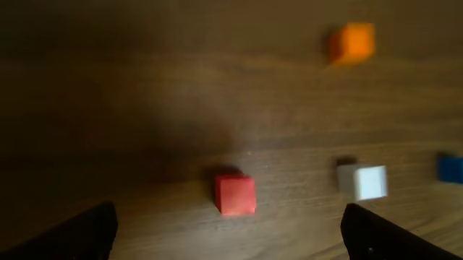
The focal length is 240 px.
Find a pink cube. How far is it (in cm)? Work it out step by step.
Location: (235, 194)
Opposite edges: (215, 195), (255, 195)
Span in pixels = 255 − 215 = 40 px
True span ≈ 3.0 cm
Distance from the camera = focal length × true span / span in pixels = 240 × 3.0 / 40 = 18.0 cm
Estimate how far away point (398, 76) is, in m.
0.25
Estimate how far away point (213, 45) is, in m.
0.21
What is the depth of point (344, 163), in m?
0.22
